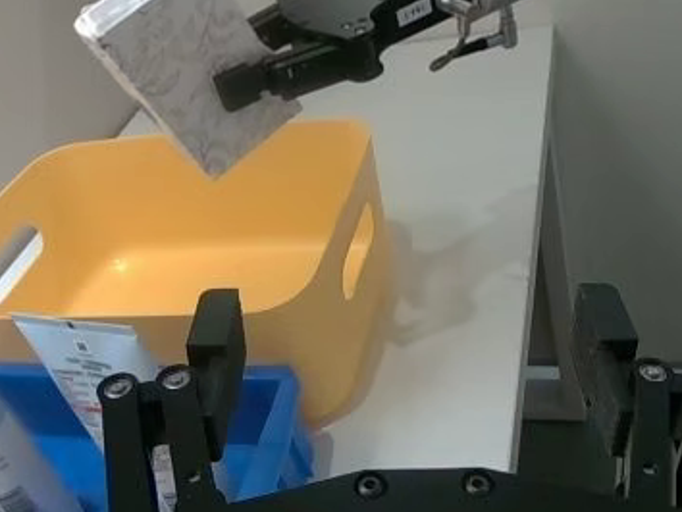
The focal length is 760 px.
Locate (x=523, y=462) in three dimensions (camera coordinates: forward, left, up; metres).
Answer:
(1.169, -0.282, -0.320)

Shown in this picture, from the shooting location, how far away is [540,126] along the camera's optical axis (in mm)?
687

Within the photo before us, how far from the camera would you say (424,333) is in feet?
1.745

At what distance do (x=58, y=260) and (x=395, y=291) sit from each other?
0.834ft

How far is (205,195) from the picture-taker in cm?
57.9

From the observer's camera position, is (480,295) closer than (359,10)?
No

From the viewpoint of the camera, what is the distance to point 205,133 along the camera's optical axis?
1.288 feet

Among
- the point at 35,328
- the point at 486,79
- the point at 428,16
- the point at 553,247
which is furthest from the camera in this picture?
the point at 553,247

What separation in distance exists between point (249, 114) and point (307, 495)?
0.988ft

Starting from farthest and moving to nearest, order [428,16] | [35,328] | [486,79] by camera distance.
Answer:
[486,79]
[428,16]
[35,328]

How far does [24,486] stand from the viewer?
1.355 ft

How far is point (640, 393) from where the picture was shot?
5.75 inches

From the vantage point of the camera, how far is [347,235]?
46.9cm

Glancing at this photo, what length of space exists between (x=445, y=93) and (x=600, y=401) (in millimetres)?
656

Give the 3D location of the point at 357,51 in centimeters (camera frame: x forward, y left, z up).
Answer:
(37.0, -0.8, 10.1)

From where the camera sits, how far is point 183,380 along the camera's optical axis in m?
0.156

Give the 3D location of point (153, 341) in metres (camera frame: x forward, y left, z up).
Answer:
(0.440, 0.107, -0.049)

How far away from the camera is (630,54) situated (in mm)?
822

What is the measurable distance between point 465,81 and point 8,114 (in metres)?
0.446

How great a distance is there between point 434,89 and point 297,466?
0.476 meters

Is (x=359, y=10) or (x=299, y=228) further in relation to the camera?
(x=299, y=228)

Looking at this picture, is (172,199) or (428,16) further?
(172,199)

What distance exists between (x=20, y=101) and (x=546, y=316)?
74.8 cm
